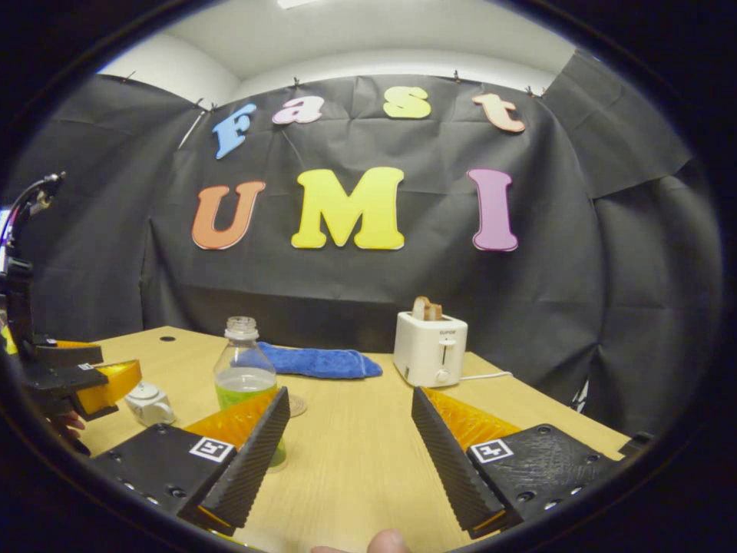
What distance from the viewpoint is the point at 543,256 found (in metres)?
0.63

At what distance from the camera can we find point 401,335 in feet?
1.88

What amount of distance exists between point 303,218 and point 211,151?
2.436 ft

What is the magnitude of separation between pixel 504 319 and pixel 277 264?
2.395 ft

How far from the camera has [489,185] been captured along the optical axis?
2.217 feet

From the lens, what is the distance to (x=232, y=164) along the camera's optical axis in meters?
0.84

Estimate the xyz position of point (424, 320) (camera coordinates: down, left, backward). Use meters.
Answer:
(0.113, -0.129, -0.539)

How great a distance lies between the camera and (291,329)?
28.49 inches

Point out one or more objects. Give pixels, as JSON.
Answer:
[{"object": "teapot", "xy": [148, 402]}]

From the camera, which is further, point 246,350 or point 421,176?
point 421,176

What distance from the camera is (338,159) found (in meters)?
0.78

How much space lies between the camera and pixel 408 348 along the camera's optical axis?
1.662 feet

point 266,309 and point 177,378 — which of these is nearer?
point 177,378

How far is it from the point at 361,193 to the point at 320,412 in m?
0.69

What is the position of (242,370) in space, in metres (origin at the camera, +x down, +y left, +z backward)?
(0.090, 0.105, -0.173)

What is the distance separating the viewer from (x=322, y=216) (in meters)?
0.75

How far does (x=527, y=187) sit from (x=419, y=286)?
549mm
